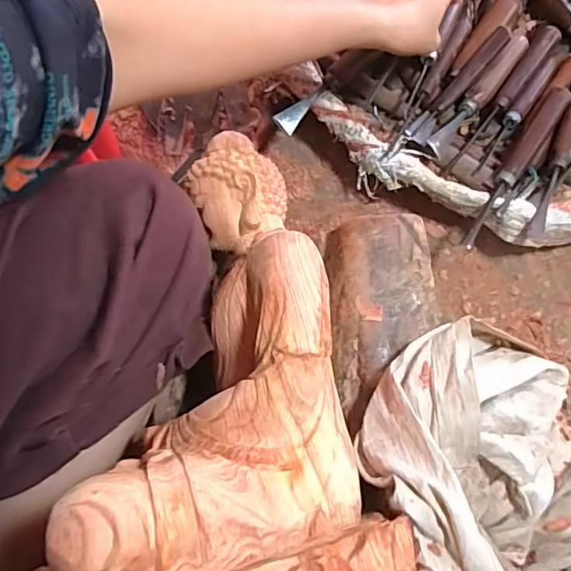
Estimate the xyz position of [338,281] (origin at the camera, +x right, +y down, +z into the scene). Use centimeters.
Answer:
(4.2, -0.6, 41.2)

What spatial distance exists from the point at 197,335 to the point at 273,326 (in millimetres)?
71

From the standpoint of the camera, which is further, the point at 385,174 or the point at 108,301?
the point at 385,174

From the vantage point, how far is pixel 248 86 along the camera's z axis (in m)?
0.563

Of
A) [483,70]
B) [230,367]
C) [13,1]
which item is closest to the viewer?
[13,1]

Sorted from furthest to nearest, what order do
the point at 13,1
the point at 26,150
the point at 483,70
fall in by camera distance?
the point at 483,70 → the point at 26,150 → the point at 13,1

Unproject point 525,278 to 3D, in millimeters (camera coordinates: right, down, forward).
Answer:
(231, -10, 511)

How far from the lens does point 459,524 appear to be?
31.0 cm

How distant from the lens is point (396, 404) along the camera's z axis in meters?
0.358

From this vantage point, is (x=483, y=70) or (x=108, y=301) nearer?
(x=108, y=301)

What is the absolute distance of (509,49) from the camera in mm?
489

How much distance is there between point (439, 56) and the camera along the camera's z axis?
49.1 centimetres

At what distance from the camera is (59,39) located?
22.7 cm

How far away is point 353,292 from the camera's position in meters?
0.407

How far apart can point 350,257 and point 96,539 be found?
24.7 cm

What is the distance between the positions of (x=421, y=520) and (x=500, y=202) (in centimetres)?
27.5

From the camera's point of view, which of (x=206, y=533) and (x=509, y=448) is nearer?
(x=206, y=533)

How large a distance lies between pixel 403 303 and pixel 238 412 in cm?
16.6

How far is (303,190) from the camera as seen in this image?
0.537 metres

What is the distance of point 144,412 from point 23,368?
0.252 feet

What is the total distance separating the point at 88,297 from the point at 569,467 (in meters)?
0.332

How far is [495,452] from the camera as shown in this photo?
14.19 inches

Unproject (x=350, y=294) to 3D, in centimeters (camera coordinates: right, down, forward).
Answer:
(5.0, 0.3, 40.7)
